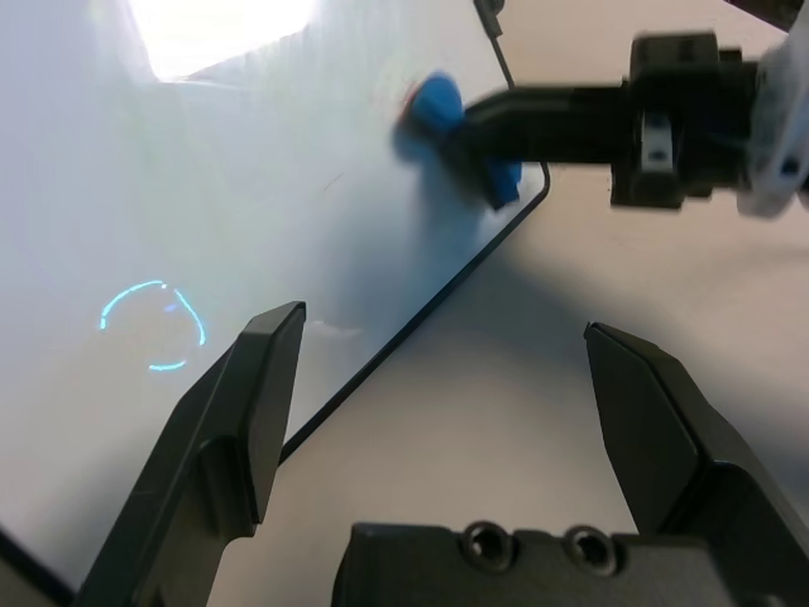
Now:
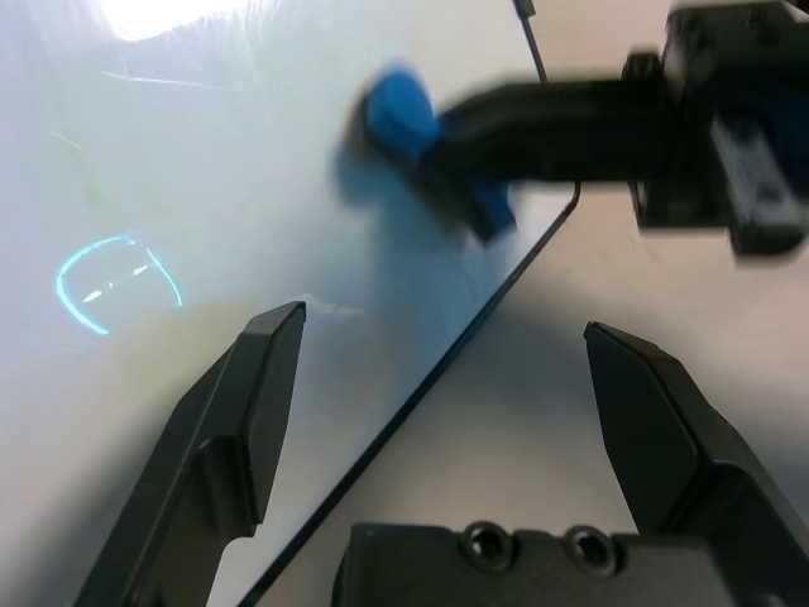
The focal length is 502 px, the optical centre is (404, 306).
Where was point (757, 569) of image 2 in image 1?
on the gripper
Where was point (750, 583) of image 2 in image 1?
on the gripper
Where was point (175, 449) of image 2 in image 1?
on the gripper
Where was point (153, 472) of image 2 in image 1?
on the gripper
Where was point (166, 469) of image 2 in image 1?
on the gripper
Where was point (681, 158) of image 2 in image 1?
moved
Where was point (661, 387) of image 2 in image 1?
on the gripper
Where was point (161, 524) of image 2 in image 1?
on the gripper
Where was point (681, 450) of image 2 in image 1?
on the gripper
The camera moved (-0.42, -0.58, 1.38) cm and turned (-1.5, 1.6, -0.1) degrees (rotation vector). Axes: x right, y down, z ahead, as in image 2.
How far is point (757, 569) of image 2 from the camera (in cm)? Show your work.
Match in image 1: it moves with the camera, so can't triangulate
Estimated depth ≈ 7.2 cm
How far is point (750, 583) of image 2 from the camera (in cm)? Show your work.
Match in image 1: it moves with the camera, so can't triangulate
Estimated depth ≈ 7.3 cm
